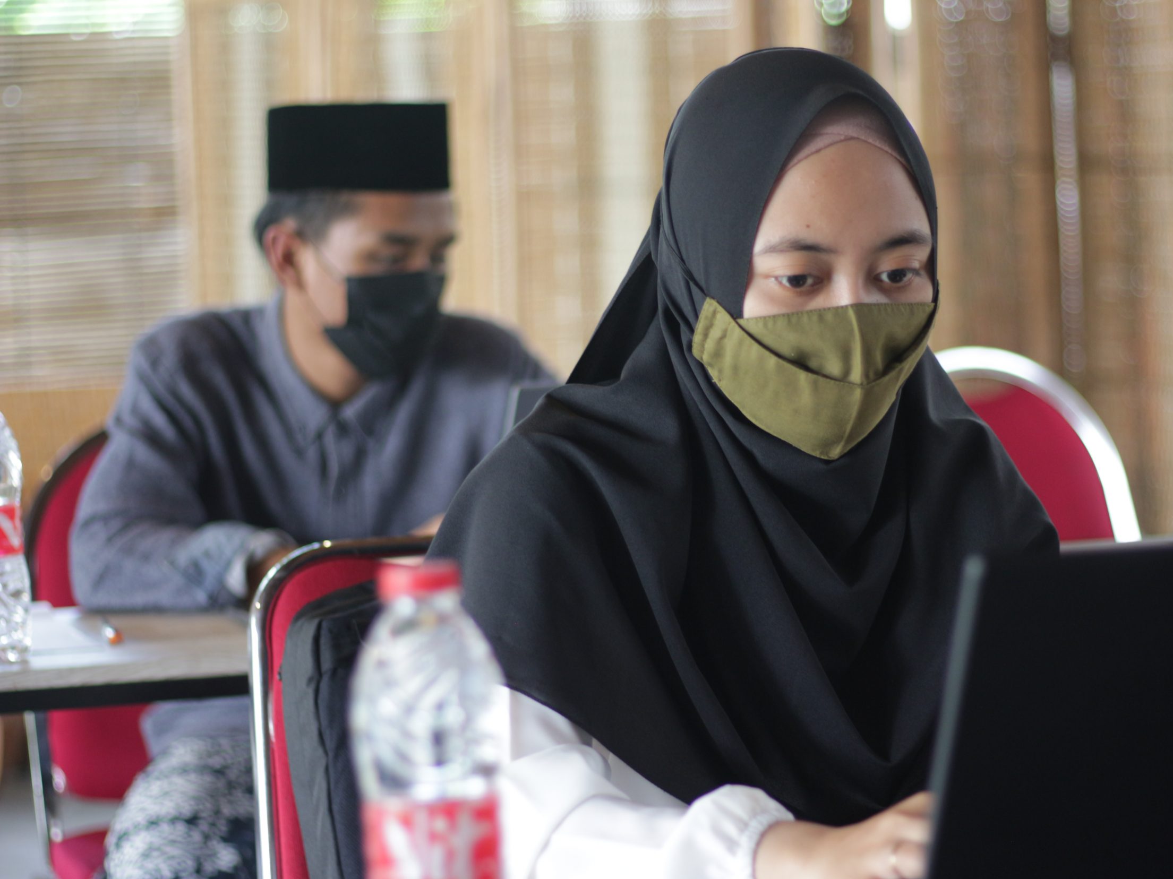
So how far away from us is the black peci cap at (x=359, y=147) in this picture? Approx. 2.10 meters
distance from camera to the black hijab at (x=736, y=516)? Approx. 1.35 meters
Quick one: depth of the black face mask at (x=389, y=321)? Approx. 2.09 meters
What's the spatial distance between the olive green face mask at (x=813, y=367) and the black face mask at (x=389, y=321)? Approx. 0.83 meters
Does the camera see the olive green face mask at (x=813, y=367) from a shorter distance than the grey collared shirt? Yes
